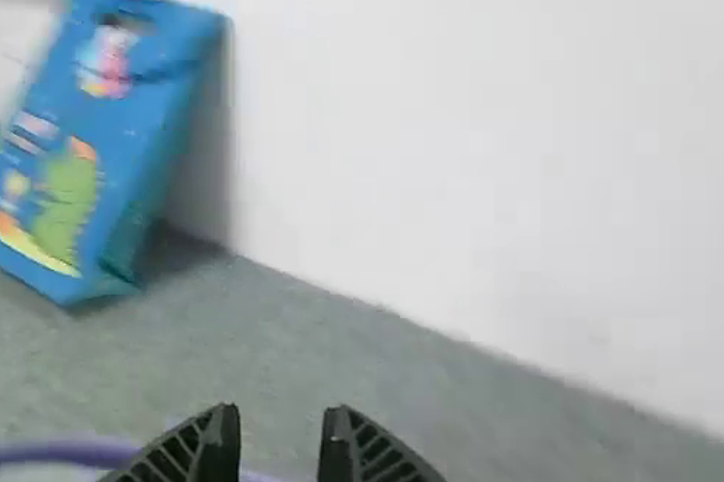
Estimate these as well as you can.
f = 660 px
How long is the blue bag at (85, 141) please?
A: 0.513 m B: 0.132 m C: 0.260 m
Answer:
C
